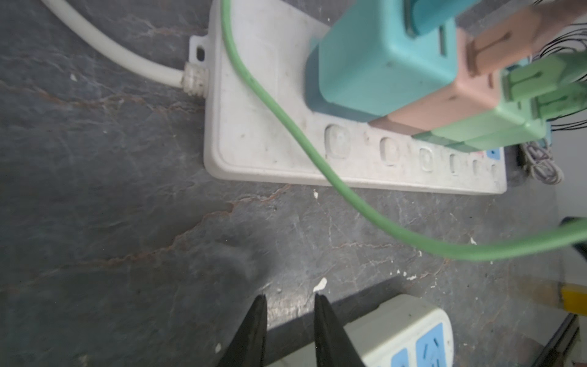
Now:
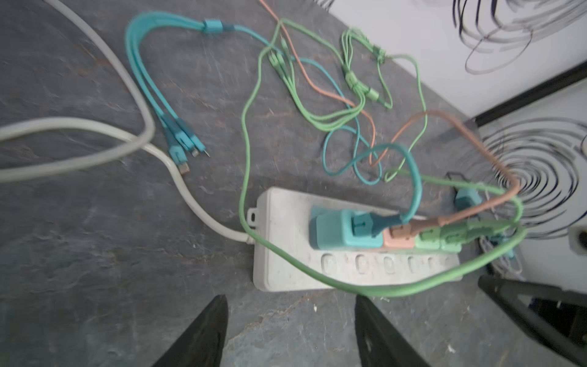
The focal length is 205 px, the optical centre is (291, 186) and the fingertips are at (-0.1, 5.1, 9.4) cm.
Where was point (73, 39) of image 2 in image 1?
out of view
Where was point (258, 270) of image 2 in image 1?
[209, 134]
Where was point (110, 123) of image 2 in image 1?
out of view
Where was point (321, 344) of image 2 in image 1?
[325, 238]
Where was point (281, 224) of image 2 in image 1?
[248, 50]
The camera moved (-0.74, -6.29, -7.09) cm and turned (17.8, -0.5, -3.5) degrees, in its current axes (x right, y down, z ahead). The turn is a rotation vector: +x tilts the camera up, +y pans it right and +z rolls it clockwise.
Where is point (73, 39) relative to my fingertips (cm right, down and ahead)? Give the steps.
In image 1: out of view, so can't triangulate
Depth by eye: about 16.3 cm
Right of the camera: about -17.4 cm
Down from the camera: about -11.0 cm
Offset = (right, down, depth) - fingertips = (-17.4, -11.0, 16.3) - (-0.1, 5.1, 9.4) = (-17.3, -16.1, 6.9) cm
Is that point where the fingertips would close? no
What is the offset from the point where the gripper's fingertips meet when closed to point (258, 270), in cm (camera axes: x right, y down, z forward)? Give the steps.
In image 1: (209, 134)
Lens distortion: small, but non-square pixels can throw off triangulation
Depth by eye: about 16.6 cm
Right of the camera: about -2.7 cm
Down from the camera: about 6.4 cm
Offset = (right, down, depth) - fingertips = (-2.7, 6.4, 16.6) - (-0.1, 5.1, 9.4) = (-2.6, 1.3, 7.2) cm
Is that point where the fingertips would close? no
